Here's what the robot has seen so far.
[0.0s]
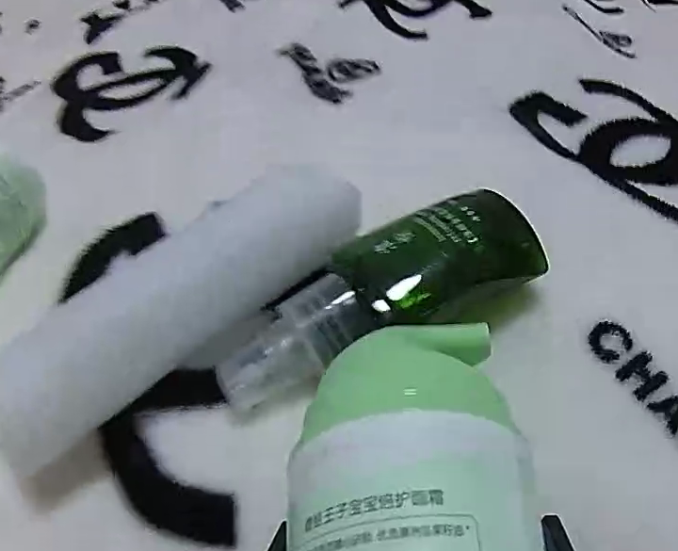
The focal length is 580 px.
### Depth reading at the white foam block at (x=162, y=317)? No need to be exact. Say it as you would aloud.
fourteen centimetres

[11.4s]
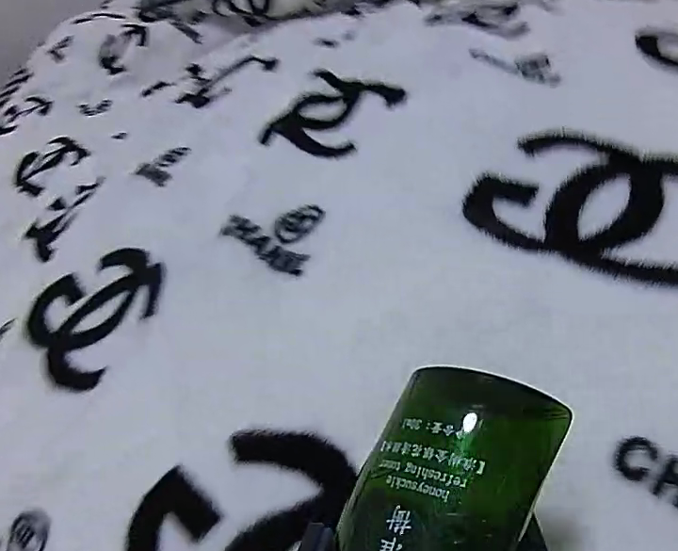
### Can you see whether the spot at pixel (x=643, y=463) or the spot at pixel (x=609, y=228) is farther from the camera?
the spot at pixel (x=609, y=228)

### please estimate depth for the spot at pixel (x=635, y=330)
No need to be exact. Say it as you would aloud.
seventeen centimetres

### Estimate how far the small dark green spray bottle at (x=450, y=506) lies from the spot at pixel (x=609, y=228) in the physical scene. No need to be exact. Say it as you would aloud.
fifteen centimetres

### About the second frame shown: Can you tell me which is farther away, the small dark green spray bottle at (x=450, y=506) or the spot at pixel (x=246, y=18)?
the spot at pixel (x=246, y=18)

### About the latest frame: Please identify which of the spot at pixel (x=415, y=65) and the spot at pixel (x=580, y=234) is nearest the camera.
the spot at pixel (x=580, y=234)

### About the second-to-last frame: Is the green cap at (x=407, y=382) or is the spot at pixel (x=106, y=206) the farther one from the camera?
the spot at pixel (x=106, y=206)

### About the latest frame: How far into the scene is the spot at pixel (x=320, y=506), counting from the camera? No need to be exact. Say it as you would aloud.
sixteen centimetres

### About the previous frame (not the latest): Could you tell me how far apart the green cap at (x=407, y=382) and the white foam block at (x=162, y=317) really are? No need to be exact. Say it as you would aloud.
seven centimetres

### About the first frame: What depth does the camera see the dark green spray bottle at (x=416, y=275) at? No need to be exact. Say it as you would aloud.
fourteen centimetres

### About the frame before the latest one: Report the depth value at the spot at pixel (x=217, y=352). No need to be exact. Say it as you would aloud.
fifteen centimetres

